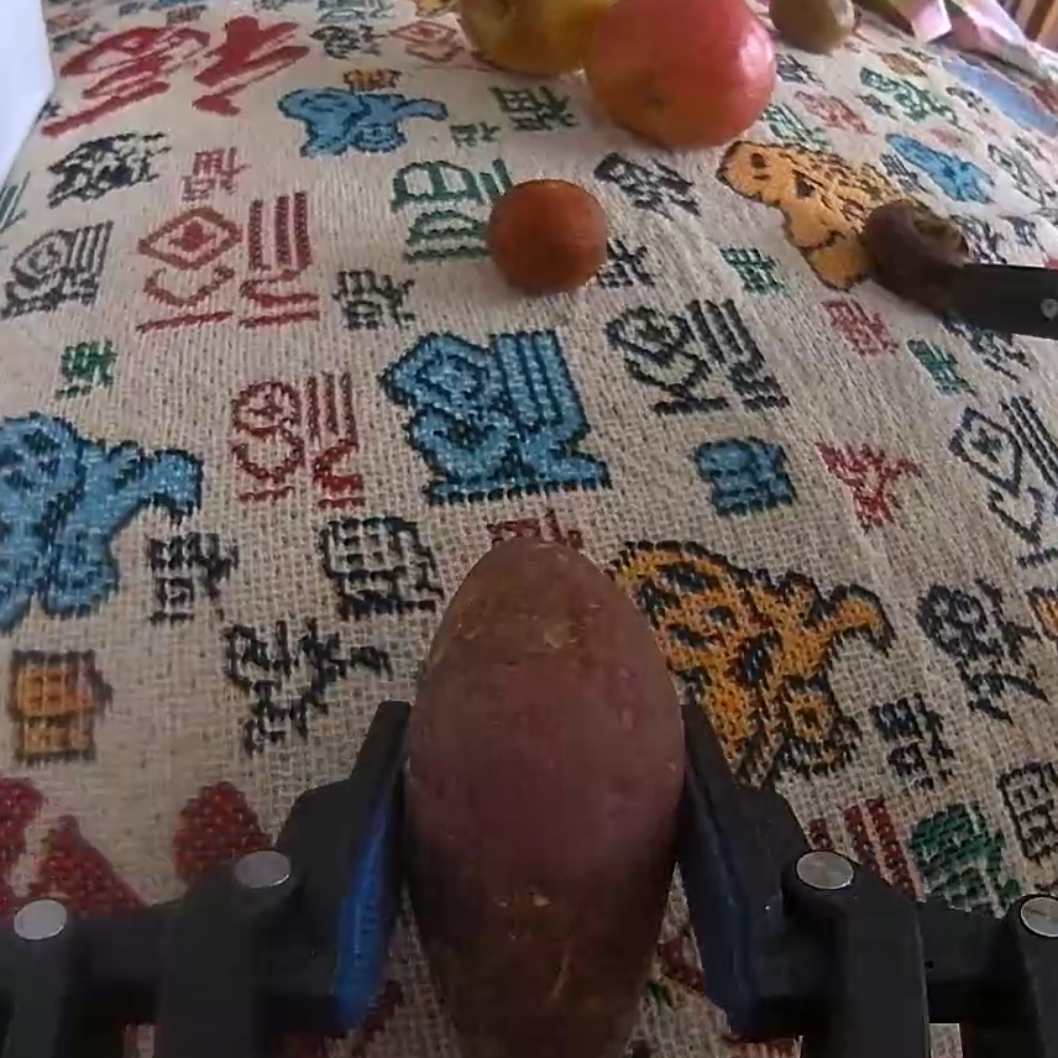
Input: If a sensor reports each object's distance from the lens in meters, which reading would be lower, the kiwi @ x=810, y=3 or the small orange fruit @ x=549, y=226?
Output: the small orange fruit
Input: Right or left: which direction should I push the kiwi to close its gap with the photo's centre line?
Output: left
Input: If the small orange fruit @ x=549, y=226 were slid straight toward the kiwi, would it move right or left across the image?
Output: right
